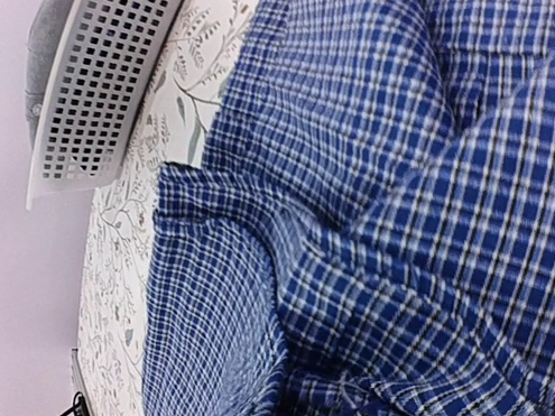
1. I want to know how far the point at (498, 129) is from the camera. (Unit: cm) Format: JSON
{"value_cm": 7.6}
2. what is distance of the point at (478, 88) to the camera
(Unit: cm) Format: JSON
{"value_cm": 9.9}
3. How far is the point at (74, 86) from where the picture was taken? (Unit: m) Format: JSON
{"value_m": 0.318}
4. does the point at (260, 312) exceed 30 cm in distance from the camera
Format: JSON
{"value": false}
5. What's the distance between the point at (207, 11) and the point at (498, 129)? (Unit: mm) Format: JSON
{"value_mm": 282}
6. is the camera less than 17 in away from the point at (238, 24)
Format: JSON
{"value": true}
